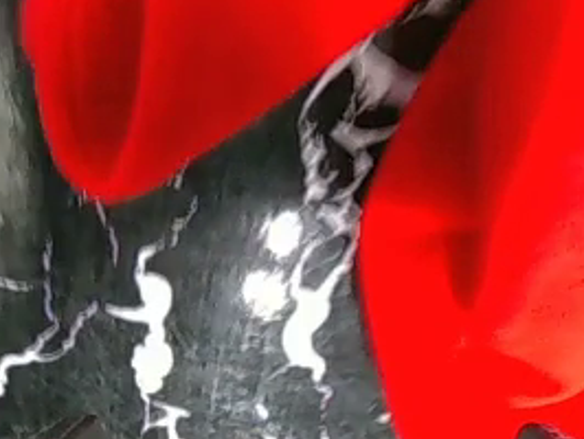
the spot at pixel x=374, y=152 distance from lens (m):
0.173
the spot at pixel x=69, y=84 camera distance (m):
0.145
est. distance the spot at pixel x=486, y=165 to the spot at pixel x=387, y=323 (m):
0.041
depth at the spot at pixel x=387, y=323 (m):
0.182
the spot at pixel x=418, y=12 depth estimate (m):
0.163
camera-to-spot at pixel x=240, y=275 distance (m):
0.179
